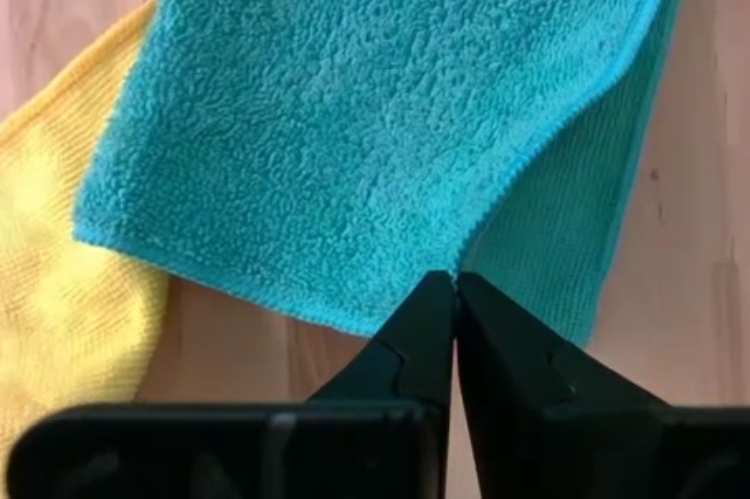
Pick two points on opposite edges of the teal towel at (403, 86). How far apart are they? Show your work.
Actual size ~ 14.4 cm
Opposite edges: (153, 21), (639, 148)
Size in pixels = sqrt((639 - 153)**2 + (148 - 21)**2) = 502 px
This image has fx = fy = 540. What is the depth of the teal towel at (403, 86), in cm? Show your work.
Distance from the camera = focal length * actual size / size in pixels = 540 * 14.4 / 502 = 15.5 cm
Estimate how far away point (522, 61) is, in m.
0.151
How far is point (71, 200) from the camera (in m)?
0.167
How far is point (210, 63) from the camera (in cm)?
14.7
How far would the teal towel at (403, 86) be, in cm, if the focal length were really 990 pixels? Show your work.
Distance from the camera = focal length * actual size / size in pixels = 990 * 14.4 / 502 = 28.4 cm
